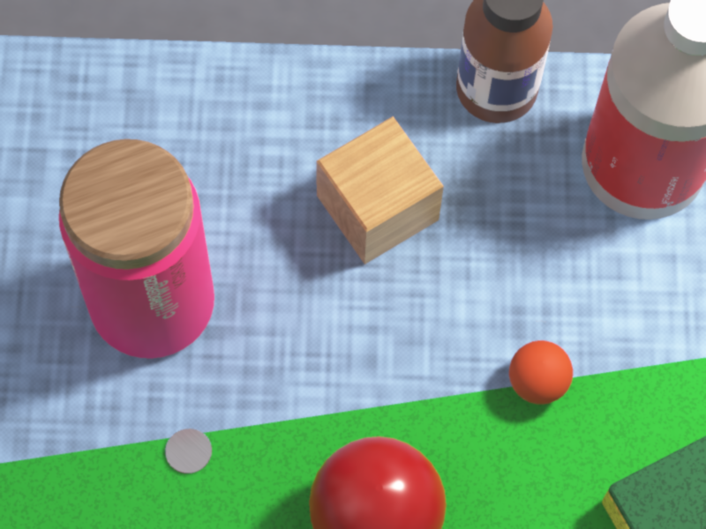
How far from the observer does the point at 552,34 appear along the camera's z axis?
136.0 centimetres

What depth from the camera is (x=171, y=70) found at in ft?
3.344

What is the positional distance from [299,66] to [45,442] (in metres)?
0.252

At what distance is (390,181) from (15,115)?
0.218 m

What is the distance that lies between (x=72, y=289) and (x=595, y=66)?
314 mm

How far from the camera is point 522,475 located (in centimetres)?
93.6

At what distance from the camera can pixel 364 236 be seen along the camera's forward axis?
943 mm

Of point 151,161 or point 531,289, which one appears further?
point 531,289

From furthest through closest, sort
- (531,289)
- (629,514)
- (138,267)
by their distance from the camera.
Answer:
(531,289) → (629,514) → (138,267)

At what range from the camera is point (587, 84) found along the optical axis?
3.344ft

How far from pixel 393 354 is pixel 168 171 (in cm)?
18.1

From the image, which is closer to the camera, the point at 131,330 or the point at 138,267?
the point at 138,267

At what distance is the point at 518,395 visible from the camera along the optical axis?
3.124ft

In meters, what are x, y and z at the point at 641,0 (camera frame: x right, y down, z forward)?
(0.206, -0.189, 1.310)

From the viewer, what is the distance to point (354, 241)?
0.969 m

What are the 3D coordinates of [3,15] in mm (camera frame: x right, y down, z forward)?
(-259, -184, 1356)

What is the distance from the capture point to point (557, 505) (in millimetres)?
931
